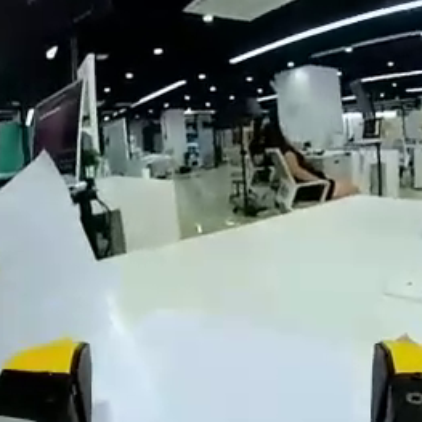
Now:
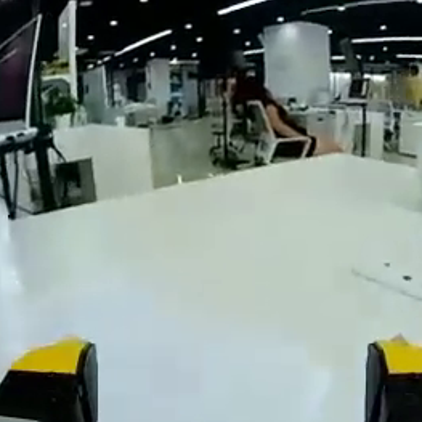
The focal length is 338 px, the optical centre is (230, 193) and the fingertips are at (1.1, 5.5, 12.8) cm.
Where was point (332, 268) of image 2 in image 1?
[357, 291]
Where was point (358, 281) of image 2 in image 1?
[381, 299]
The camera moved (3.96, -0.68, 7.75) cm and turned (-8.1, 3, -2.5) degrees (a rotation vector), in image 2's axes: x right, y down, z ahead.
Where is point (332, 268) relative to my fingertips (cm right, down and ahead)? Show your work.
Match in image 1: (357, 291)
Lens distortion: too large to triangulate
Depth by eye ≈ 35.4 cm
Right of the camera ≈ 11.3 cm
Down from the camera ≈ 8.3 cm
From the fingertips = (right, down, depth) - fingertips = (11.3, 8.3, 35.4) - (1.1, 5.5, 12.8) = (10.2, 2.8, 22.6) cm
Between the fingers? no
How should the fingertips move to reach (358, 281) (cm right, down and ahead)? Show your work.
Match in image 1: (381, 299)
Lens distortion: too large to triangulate
Depth by eye ≈ 32.2 cm
Right of the camera ≈ 13.2 cm
Down from the camera ≈ 9.1 cm
From the fingertips = (right, down, depth) - fingertips = (13.2, 9.1, 32.2) - (1.1, 5.5, 12.8) = (12.1, 3.6, 19.4) cm
Between the fingers? no
